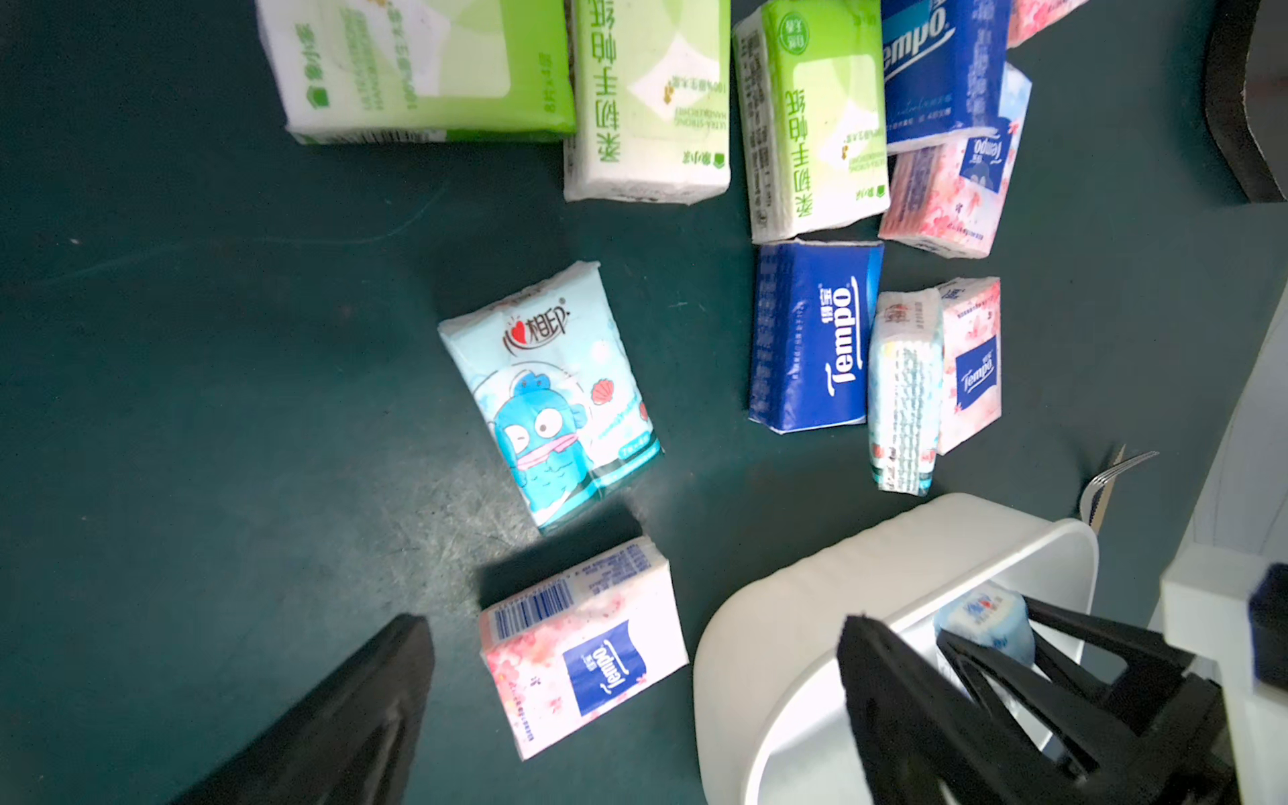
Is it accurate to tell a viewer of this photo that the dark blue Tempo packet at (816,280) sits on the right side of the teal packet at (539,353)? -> yes
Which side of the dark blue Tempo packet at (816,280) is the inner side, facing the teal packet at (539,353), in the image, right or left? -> left
